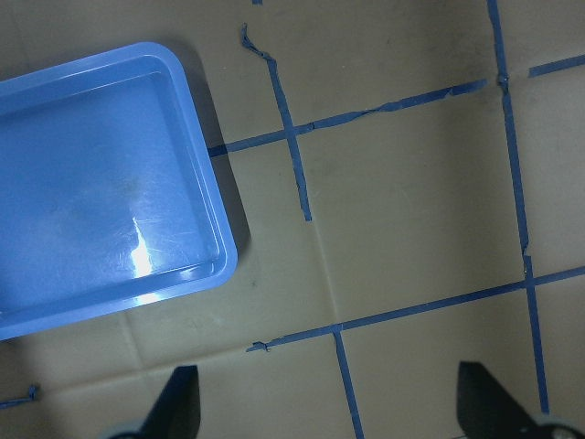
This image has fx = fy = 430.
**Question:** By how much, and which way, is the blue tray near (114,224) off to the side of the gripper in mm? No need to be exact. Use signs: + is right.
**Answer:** -219

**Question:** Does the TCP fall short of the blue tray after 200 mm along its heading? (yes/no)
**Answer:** yes

